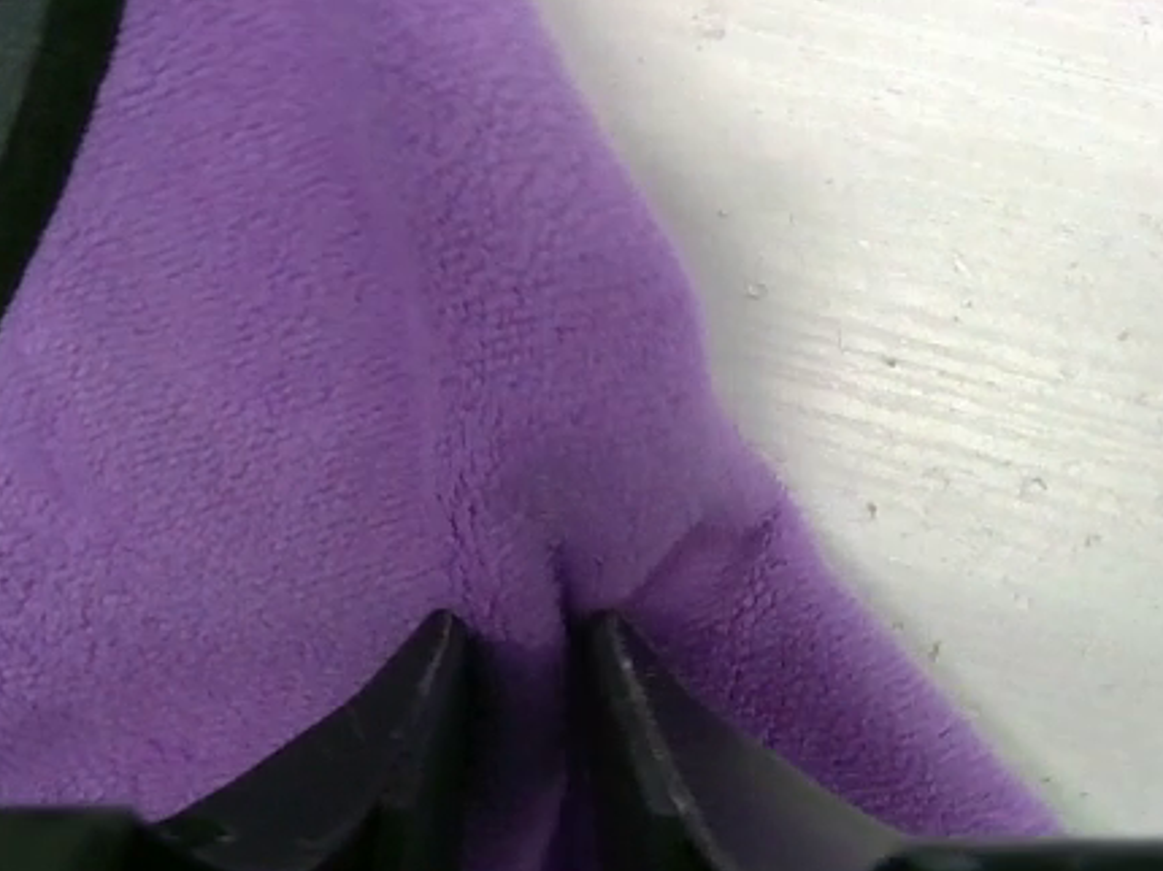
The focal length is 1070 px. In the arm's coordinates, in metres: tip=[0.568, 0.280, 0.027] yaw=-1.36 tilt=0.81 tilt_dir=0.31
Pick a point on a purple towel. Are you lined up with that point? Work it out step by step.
Purple towel: at (344, 361)
Where the gripper would land if lowered vertically: (528, 634)
Offset right in the image ~ -0.023 m
Offset up in the image ~ 0.038 m
Image right, in the arm's axes = (cos(yaw), sin(yaw)) = (cos(-1.36), sin(-1.36)) = (0.209, -0.978)
Image up, in the arm's axes = (-sin(yaw), cos(yaw)) = (0.978, 0.209)
Move = offset right * image right + offset up * image up = -0.023 * (0.209, -0.978) + 0.038 * (0.978, 0.209) = (0.032, 0.030) m
Goal = tip + move = (0.568, 0.280) + (0.032, 0.030) = (0.600, 0.310) m
Distance to move = sqrt(0.032**2 + 0.030**2) = 0.044 m
Lined up (within 0.02 m)? 0.044 >= 0.02, so no
